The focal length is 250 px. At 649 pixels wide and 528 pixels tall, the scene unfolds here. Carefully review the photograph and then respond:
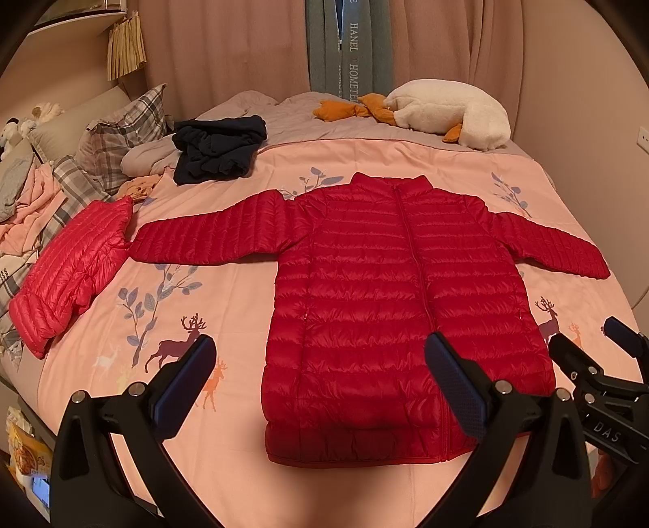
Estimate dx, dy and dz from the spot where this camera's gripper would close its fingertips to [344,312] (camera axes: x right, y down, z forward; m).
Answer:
(0.026, 0.022, 0.157)

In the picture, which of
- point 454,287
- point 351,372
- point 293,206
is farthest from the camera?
point 293,206

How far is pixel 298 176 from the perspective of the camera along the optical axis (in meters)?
0.604

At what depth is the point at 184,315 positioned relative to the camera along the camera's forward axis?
1.017ft

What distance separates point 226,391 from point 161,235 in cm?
37.3

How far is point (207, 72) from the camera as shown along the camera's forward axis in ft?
3.337

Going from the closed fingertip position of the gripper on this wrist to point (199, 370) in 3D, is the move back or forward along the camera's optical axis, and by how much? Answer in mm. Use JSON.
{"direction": "back", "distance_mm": 46}

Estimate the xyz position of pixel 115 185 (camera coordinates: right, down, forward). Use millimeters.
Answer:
(-817, -307, 693)

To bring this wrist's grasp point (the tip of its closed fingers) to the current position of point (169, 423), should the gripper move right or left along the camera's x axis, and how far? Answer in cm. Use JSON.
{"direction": "left", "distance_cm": 5.0}

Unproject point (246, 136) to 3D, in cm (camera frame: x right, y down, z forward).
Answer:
(-22.5, -37.7, 64.7)

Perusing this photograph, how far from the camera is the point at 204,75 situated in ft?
3.354

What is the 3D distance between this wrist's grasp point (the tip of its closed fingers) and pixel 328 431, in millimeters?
132

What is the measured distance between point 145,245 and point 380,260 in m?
0.465

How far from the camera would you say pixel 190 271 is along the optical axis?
0.379 metres

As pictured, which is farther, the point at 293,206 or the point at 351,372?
the point at 293,206

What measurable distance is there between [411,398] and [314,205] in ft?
1.149

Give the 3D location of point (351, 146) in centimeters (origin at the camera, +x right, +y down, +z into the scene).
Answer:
(8.3, -33.6, 65.6)

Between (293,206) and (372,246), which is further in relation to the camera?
(293,206)

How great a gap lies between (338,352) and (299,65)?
1407mm

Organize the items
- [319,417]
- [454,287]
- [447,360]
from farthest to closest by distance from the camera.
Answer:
[454,287] > [319,417] > [447,360]

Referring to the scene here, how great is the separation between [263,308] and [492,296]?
0.306 meters

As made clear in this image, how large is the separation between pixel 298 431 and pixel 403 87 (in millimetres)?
989

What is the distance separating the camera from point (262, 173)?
653mm

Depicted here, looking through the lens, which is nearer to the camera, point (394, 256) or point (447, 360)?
point (447, 360)

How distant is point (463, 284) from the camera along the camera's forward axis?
29.7 centimetres

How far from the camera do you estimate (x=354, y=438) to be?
0.185 m

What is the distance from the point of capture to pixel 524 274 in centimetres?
32.3
